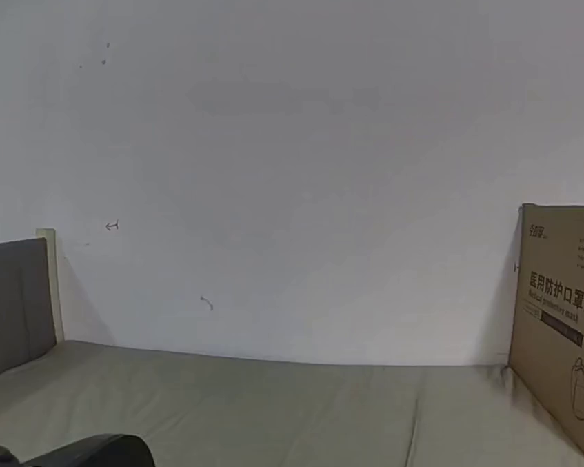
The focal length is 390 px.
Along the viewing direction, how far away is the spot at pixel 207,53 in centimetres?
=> ~111.4 cm.
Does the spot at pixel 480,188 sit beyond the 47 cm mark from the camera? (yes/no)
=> Yes.
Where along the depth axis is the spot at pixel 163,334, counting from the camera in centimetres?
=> ~119.3 cm.
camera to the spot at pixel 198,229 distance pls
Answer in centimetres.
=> ~115.0 cm.
